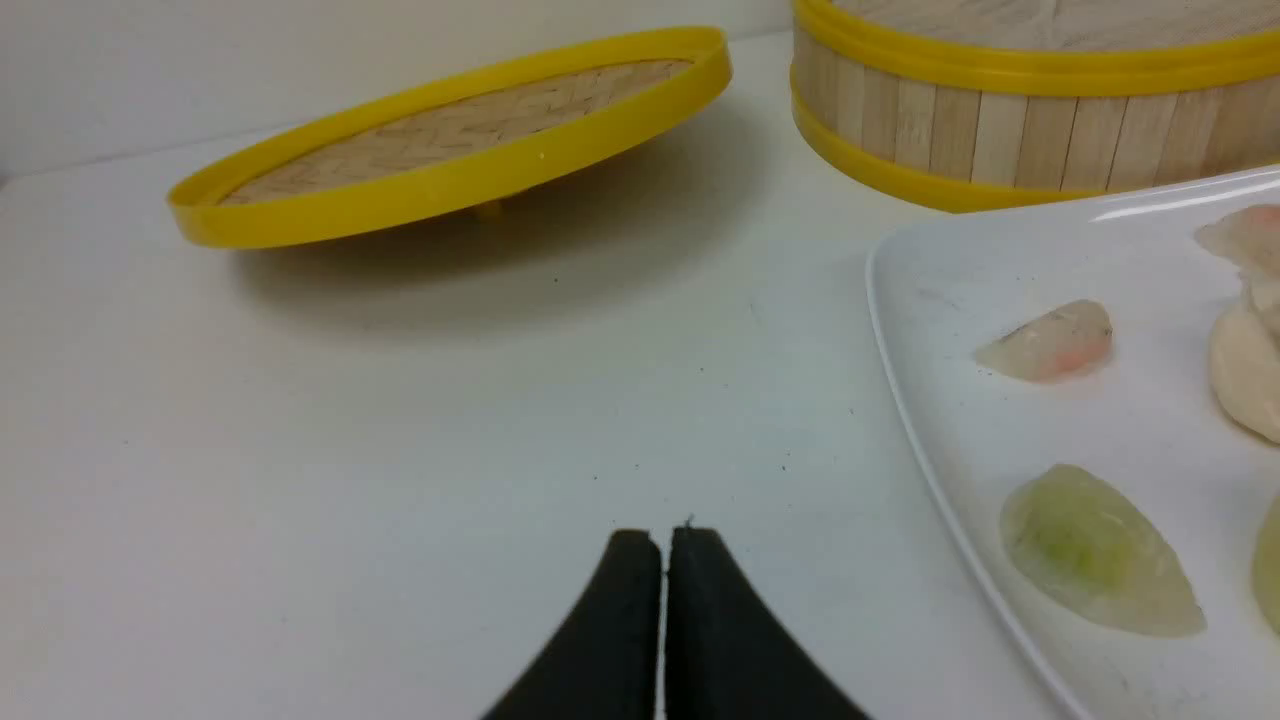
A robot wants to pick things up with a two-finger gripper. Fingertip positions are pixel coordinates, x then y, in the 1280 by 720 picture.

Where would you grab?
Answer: [[1035, 311], [1087, 389]]

